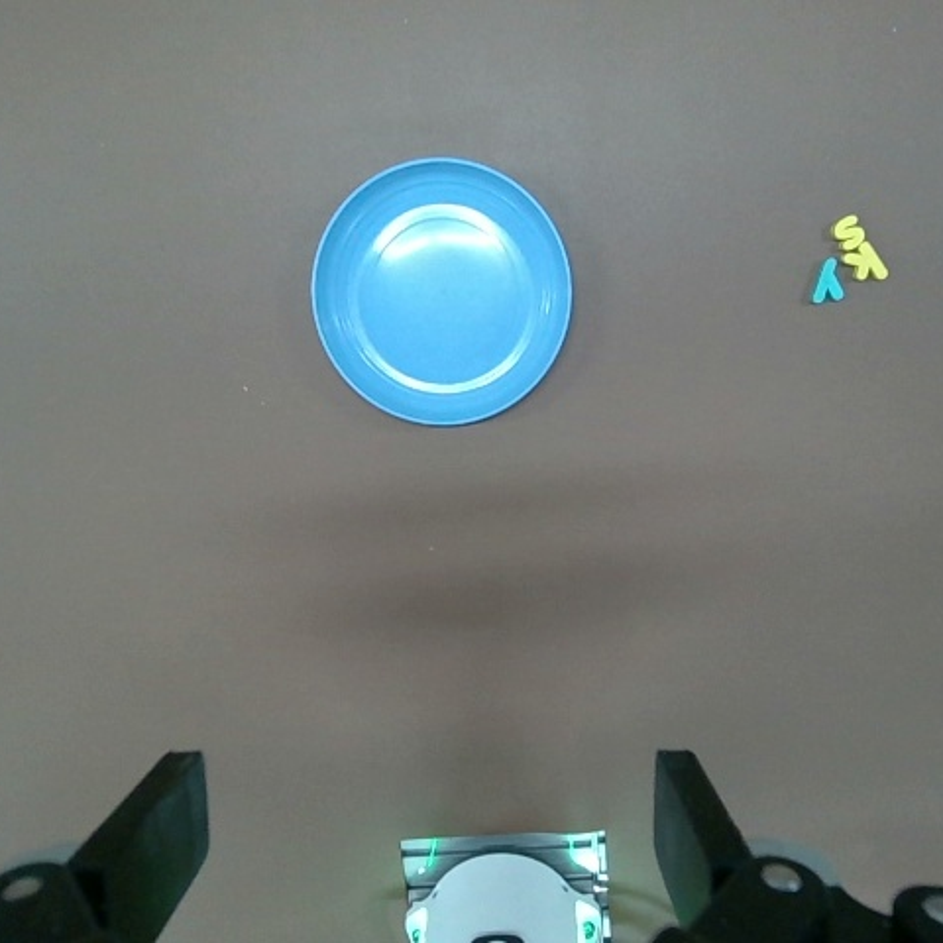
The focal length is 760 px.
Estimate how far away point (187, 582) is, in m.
0.66
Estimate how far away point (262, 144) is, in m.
0.57
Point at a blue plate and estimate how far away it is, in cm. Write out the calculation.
Pixel: (443, 276)
Opposite edges: (442, 160), (442, 423)
Apparent size = 423 − 160 = 263 px
True size ≈ 19.7 cm
Depth = focal length × true size ÷ apparent size = 760 × 19.7 ÷ 263 = 56.9 cm
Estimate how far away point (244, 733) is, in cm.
69.6
